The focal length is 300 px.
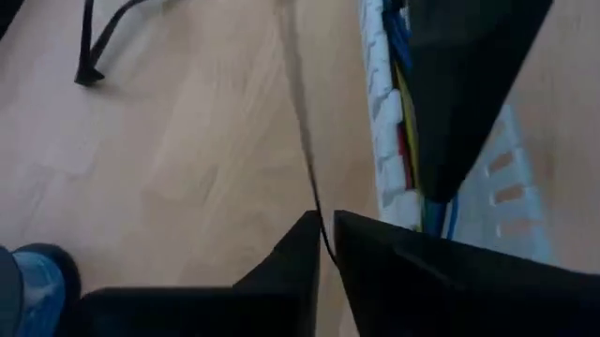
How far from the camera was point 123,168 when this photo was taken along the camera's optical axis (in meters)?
0.185

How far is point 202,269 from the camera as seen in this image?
157mm

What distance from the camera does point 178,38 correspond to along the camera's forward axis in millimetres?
212

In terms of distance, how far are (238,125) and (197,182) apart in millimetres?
41

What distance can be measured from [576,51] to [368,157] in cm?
13.0

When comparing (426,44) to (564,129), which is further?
(564,129)

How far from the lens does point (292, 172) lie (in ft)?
0.551

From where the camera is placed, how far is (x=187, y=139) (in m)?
0.185

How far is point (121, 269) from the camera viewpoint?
0.165 metres

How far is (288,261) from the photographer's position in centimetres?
6.2

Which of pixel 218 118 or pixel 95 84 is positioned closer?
pixel 218 118

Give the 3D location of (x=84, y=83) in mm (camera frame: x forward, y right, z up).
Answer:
(206, -149, 60)

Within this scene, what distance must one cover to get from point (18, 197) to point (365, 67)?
0.231 meters

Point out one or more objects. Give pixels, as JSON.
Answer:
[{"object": "thin dark strand", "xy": [306, 150]}]

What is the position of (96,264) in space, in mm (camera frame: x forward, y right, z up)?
(169, -116, -53)

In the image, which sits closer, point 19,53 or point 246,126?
point 246,126

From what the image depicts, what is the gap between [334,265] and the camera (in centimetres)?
14.7

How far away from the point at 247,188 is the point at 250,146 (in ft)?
0.084
